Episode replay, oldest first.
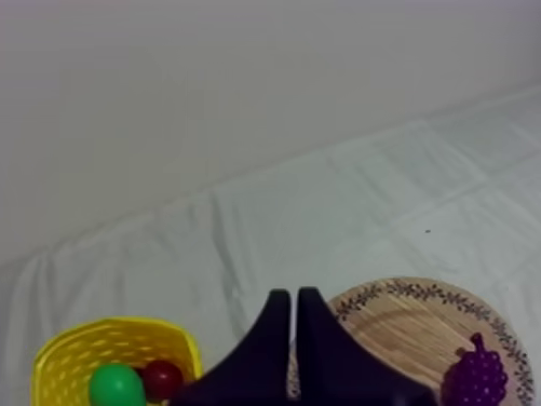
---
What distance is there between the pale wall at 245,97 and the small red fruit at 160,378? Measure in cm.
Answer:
Approx. 40.3cm.
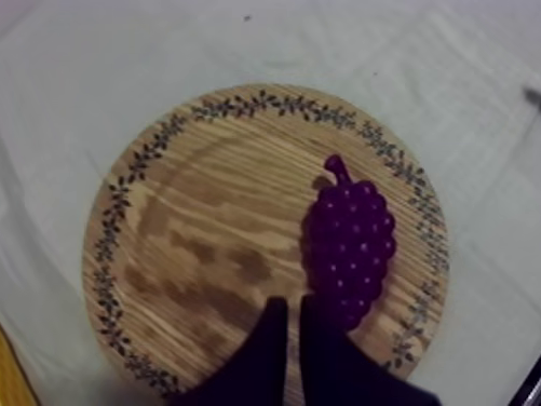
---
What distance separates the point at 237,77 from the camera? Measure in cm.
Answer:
Approx. 41.5cm.
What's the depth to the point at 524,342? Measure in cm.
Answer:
Approx. 30.4cm.
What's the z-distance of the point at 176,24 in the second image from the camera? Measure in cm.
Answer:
Approx. 44.0cm.
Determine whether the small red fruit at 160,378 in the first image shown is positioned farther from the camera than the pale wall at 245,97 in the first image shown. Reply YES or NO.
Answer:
NO.
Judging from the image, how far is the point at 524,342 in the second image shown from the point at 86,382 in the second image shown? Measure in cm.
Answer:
Approx. 39.5cm.
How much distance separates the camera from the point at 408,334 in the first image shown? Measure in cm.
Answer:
Approx. 46.6cm.
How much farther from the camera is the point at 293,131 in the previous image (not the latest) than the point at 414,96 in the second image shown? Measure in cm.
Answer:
28.0cm.
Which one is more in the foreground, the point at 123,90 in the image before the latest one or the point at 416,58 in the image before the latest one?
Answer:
The point at 123,90 in the image before the latest one.
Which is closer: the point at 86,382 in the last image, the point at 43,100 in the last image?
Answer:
The point at 86,382 in the last image.
